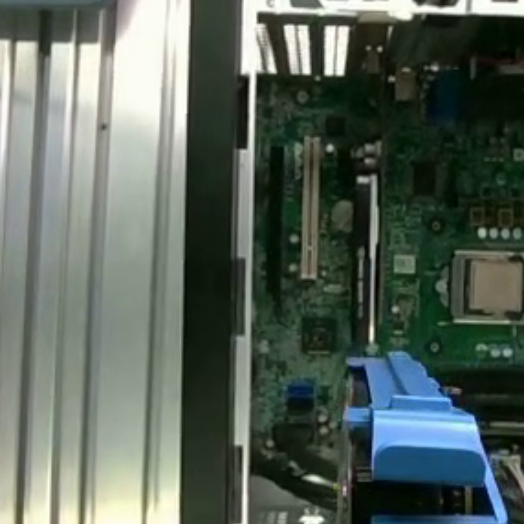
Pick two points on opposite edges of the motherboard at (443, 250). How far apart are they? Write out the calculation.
Real span: about 18.3 cm
Edge pixels: (443, 76), (443, 382)
Span in the image = 382 - 76 = 306 px
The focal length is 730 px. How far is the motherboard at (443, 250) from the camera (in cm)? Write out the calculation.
Distance = focal length * real span / span in the image = 730 * 18.3 / 306 = 43.7 cm
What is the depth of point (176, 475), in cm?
45.3
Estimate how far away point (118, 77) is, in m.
0.461
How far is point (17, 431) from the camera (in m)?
0.451
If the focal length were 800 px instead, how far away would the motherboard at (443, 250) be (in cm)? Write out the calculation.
Distance = focal length * real span / span in the image = 800 * 18.3 / 306 = 47.8 cm
